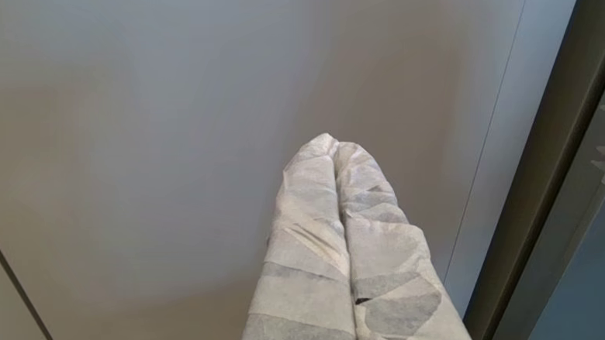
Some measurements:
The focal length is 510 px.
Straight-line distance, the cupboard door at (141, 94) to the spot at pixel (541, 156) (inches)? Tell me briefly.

About 19.1 in apart.

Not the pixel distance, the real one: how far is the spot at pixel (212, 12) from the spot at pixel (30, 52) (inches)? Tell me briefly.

Straight line: 4.5 in.

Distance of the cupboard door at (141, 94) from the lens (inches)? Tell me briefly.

Looks like 13.6 in.

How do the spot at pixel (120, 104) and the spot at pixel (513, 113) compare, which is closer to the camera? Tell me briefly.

the spot at pixel (120, 104)

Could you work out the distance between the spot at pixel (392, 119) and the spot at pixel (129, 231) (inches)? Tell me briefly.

9.8 in

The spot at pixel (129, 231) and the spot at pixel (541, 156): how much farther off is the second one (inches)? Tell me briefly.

Something like 8.0 in.

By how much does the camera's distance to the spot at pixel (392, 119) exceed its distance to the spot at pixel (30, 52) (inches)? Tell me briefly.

6.5 in, approximately.

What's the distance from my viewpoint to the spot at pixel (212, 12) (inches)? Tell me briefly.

Approximately 13.1 in.

